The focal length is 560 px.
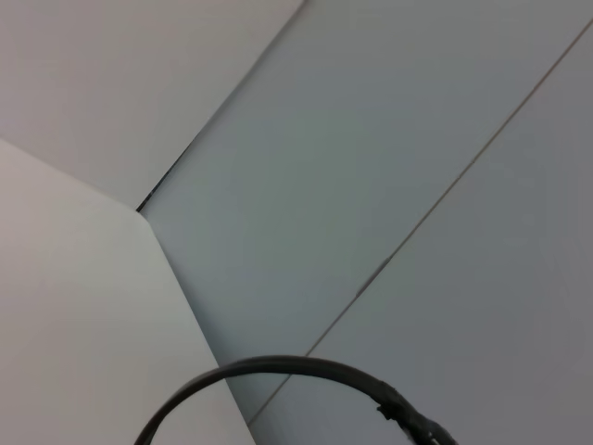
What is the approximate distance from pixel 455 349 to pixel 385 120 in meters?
0.253

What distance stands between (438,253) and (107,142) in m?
0.479

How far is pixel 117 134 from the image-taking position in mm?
746

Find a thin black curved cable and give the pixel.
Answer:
(279,365)

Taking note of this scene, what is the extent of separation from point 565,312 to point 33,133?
62.4 cm

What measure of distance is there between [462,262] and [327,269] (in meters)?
0.143

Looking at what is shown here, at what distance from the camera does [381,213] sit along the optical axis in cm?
53.6

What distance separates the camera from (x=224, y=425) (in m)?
0.492

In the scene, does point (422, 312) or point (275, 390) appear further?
point (275, 390)

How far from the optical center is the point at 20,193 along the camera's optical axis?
1.955 feet

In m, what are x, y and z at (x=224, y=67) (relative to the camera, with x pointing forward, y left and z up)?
(0.759, 0.105, 0.211)

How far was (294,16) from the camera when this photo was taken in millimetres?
762

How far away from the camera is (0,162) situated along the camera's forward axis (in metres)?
0.626

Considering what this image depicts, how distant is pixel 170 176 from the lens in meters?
0.811

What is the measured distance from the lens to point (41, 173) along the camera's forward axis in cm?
68.2

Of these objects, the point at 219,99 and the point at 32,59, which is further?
the point at 219,99

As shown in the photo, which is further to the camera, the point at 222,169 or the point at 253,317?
the point at 222,169

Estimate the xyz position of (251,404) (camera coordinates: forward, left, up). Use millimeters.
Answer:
(550, 50, -177)
